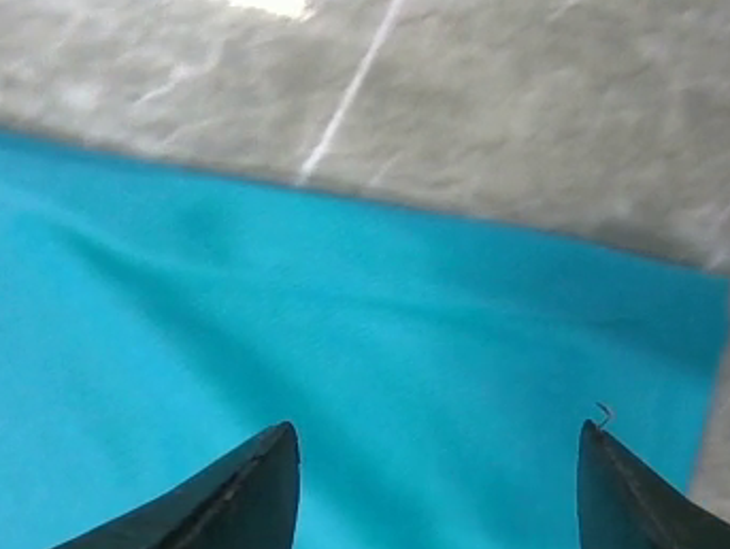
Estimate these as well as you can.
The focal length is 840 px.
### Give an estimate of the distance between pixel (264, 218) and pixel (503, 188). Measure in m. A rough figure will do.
I get 0.06 m.

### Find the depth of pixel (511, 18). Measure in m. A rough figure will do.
Somewhere near 0.19 m.

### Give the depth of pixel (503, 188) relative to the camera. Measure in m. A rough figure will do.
0.20 m.

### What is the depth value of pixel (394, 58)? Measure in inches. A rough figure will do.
Approximately 8 in.

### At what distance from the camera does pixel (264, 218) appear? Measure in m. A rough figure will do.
That's 0.21 m.

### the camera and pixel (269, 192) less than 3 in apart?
No.

